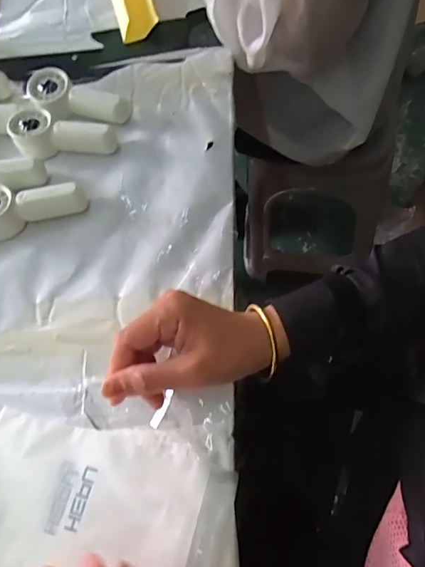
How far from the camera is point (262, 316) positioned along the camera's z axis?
1.162 ft

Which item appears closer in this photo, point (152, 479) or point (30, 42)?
point (152, 479)

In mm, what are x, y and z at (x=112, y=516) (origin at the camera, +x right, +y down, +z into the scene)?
(-76, 180, 341)

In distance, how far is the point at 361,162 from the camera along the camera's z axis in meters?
0.754

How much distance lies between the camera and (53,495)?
1.183 feet

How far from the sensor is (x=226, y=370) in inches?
12.74

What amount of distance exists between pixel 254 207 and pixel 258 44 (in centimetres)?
50.3

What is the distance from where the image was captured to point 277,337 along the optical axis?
1.145 ft

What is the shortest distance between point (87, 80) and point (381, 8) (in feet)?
1.190

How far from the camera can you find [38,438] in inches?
14.88

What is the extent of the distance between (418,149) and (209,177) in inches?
42.33

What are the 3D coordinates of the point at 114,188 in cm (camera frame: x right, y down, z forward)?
(-10.1, -10.0, 47.8)

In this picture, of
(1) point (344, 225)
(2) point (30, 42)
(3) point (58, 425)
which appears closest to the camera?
(3) point (58, 425)

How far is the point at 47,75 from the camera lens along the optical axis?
1.690 ft

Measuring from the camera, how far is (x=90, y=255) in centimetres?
45.5

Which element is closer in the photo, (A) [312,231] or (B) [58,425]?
(B) [58,425]

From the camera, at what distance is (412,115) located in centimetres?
133.8

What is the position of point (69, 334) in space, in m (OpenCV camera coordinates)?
(-0.131, 0.048, 0.419)

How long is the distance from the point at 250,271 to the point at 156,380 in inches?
35.15

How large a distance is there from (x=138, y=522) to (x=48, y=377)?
14.9cm

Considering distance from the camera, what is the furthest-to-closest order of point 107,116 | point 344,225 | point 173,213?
point 344,225 → point 107,116 → point 173,213

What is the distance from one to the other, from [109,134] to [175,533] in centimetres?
39.0

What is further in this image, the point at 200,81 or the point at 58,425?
the point at 200,81
